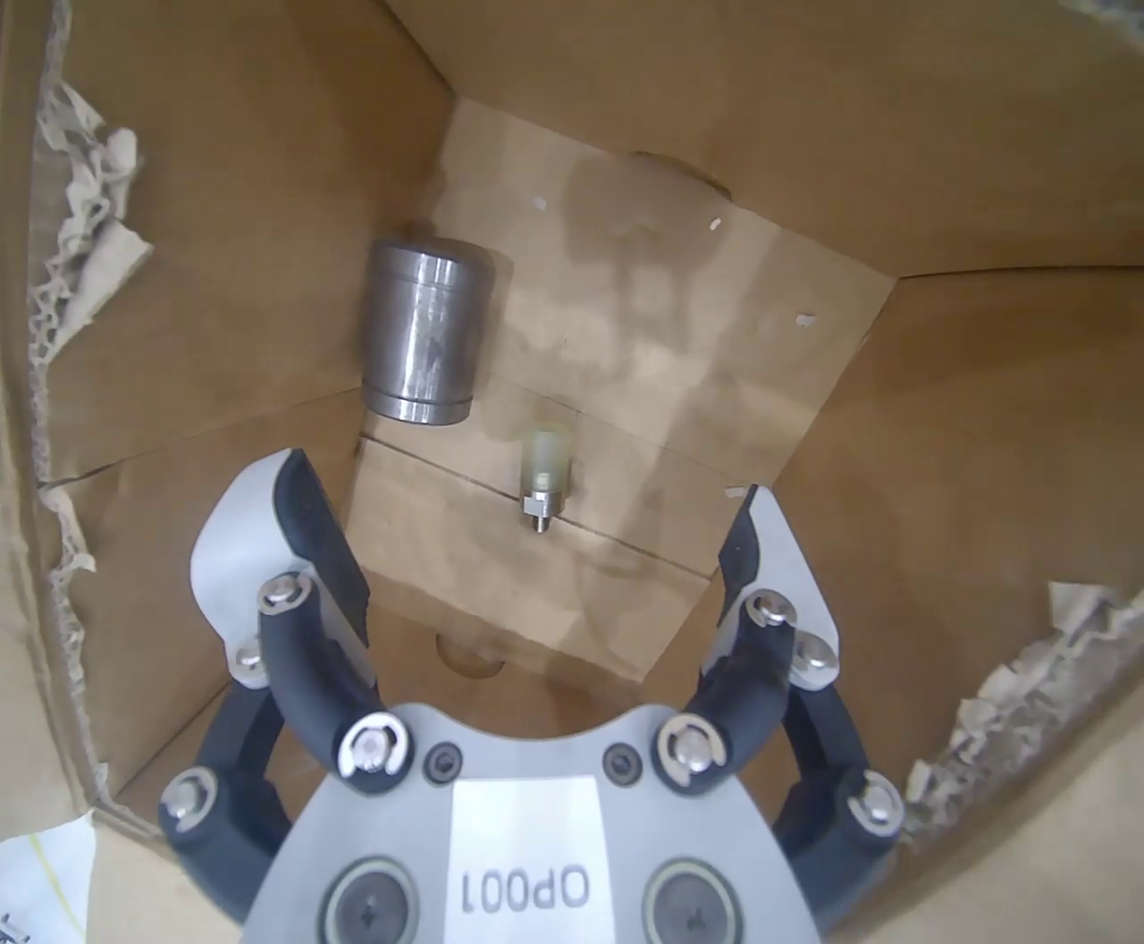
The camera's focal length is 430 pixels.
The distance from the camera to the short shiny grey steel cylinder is seventeen centimetres.
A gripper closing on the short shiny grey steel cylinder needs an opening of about five centimetres.
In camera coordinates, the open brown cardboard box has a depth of ten centimetres.
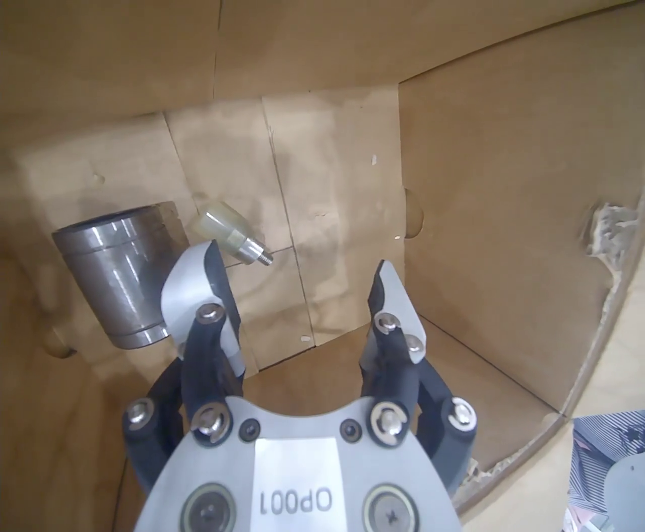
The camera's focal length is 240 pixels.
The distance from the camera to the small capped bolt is seventeen centimetres.
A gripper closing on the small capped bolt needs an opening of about three centimetres.
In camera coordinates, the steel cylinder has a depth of twelve centimetres.
